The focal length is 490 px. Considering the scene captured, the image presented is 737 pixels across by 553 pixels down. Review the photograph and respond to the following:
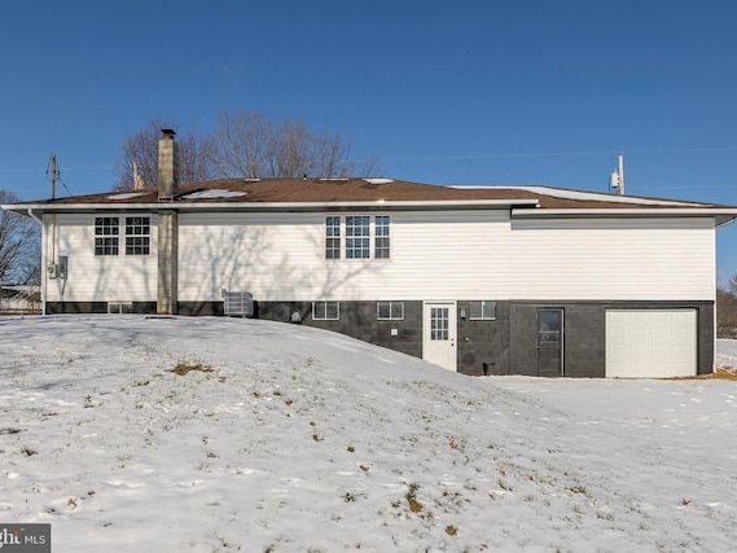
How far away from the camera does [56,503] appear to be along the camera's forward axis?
418 cm

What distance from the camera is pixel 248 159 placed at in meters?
36.9

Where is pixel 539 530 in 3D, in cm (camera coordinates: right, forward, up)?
(159, 459, -237)

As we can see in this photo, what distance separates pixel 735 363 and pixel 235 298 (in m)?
20.9

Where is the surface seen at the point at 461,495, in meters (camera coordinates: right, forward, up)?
(0.96, 5.09, -2.26)

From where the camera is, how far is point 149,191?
19.5m

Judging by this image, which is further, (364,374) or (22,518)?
(364,374)

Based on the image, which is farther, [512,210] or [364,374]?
[512,210]

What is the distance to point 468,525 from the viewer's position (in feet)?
14.9

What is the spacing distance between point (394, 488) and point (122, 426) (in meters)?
3.19

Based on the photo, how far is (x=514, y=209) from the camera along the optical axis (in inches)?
652

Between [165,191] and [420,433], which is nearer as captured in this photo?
[420,433]

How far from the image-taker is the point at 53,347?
871cm

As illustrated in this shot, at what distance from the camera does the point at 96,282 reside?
1717 cm

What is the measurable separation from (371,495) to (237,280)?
13.2m

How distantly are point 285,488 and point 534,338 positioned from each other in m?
13.5

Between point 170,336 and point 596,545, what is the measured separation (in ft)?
28.3

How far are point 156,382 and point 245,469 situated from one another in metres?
2.95

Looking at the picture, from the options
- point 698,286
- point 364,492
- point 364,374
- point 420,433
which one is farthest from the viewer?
point 698,286

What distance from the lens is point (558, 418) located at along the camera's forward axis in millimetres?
9666

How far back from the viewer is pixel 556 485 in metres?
5.72

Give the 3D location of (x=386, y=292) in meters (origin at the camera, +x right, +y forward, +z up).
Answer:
(0.62, 16.79, -0.53)

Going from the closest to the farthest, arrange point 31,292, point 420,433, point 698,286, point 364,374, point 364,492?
point 364,492 < point 420,433 < point 364,374 < point 698,286 < point 31,292
